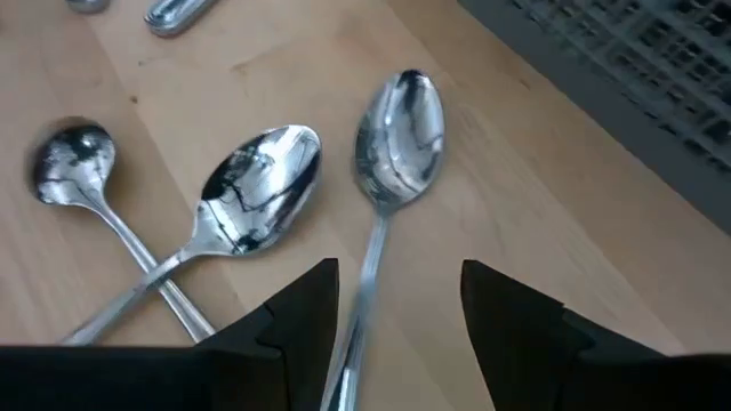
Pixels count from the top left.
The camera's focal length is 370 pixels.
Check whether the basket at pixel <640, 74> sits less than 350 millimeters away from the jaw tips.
yes
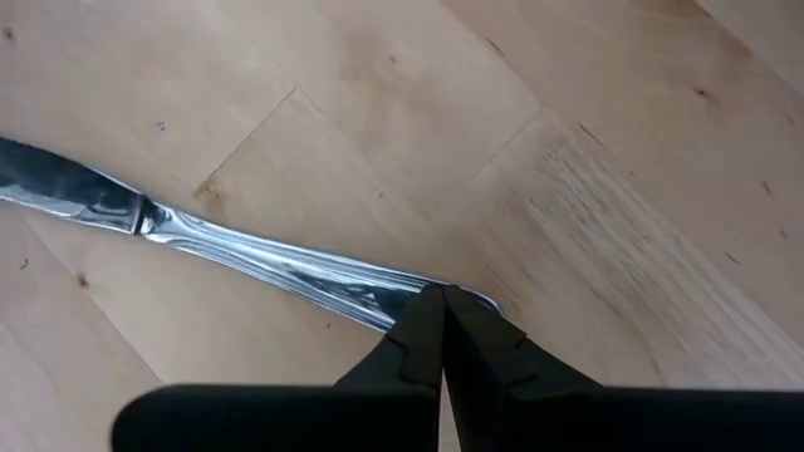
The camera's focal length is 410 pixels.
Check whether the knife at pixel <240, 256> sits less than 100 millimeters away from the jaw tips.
yes
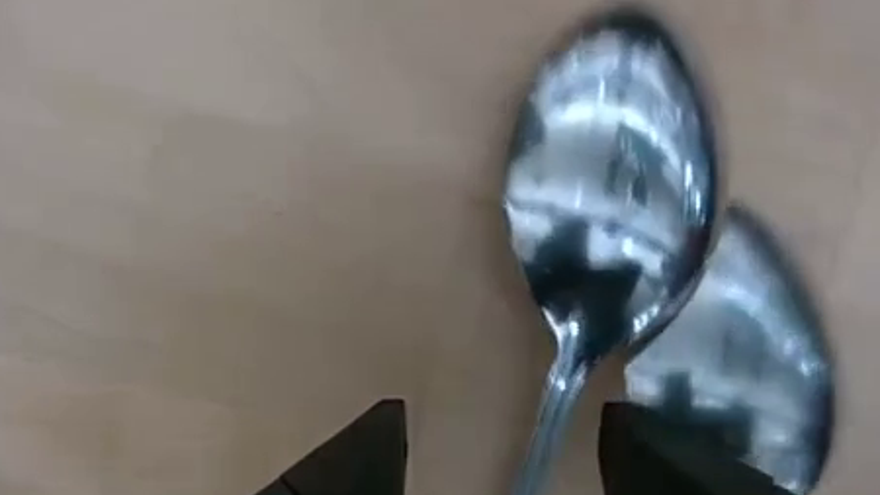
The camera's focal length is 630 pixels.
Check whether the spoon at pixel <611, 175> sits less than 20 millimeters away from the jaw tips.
no
